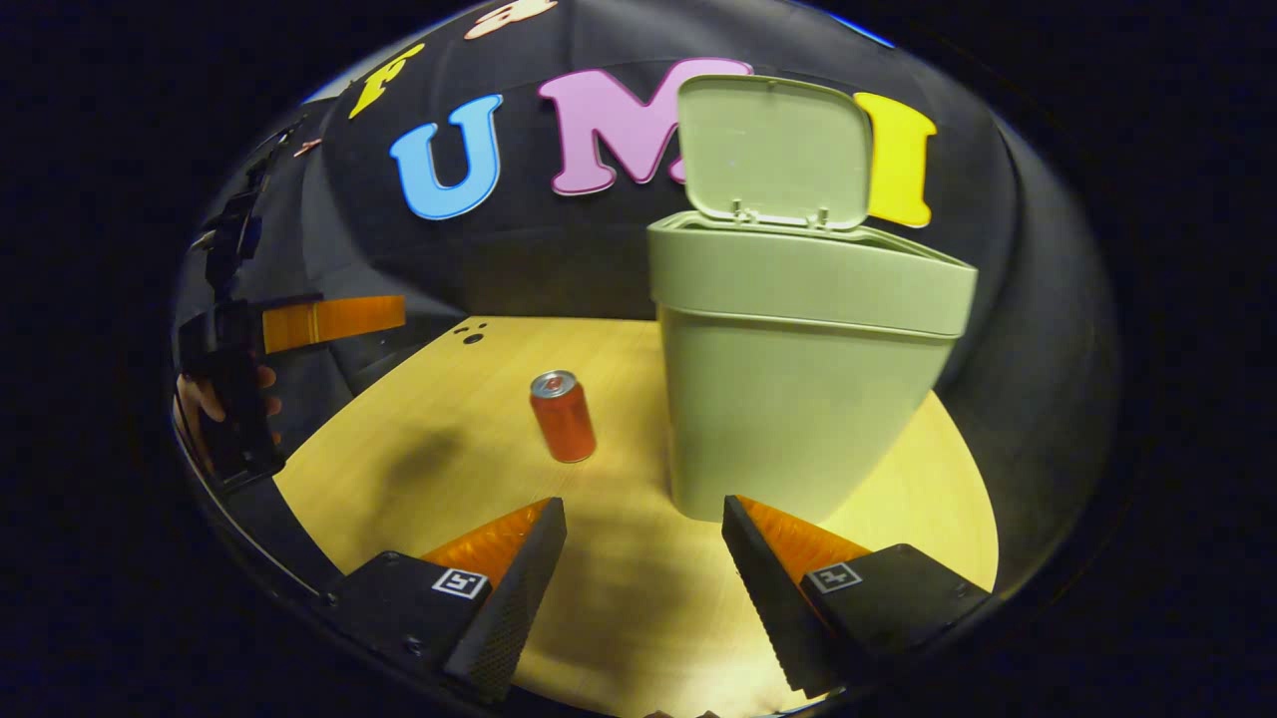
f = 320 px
Operator: how wide would u say the orange-red pop can is
Options: 35 mm | 60 mm
Robot: 60 mm
Operator: Now determine: the orange-red pop can or the pale green bin, which is farther from the camera?
Options: the pale green bin | the orange-red pop can
Robot: the orange-red pop can
Operator: I'd like the distance from the camera to the wooden desktop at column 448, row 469.
Options: 371 mm | 774 mm
Robot: 371 mm
